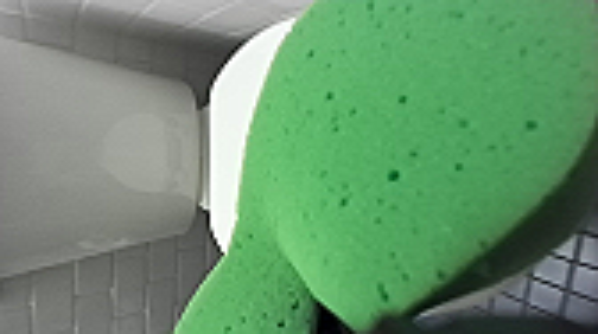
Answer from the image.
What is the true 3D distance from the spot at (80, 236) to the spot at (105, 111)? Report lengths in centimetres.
21.8
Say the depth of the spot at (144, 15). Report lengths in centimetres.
53.4
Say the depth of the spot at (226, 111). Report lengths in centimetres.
48.0
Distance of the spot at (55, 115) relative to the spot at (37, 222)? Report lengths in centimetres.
16.8
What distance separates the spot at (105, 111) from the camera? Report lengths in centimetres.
52.6
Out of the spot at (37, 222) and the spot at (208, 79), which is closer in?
spot at (37, 222)
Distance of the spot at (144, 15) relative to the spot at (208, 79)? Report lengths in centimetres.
26.6
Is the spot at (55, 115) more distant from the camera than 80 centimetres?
no
